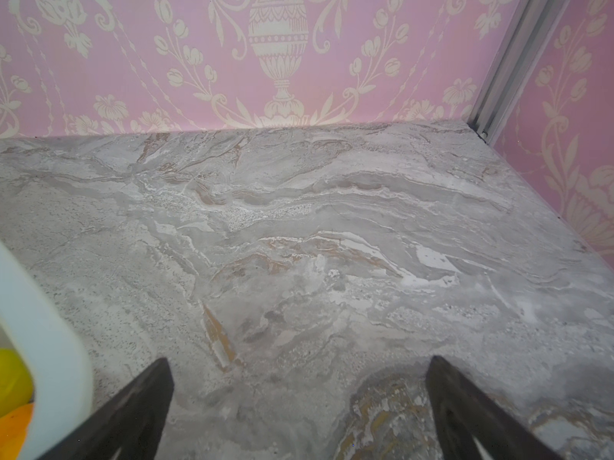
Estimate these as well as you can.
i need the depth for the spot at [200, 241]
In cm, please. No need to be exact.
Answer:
24
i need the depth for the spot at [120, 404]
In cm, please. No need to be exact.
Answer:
7
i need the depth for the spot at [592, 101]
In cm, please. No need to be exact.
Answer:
29
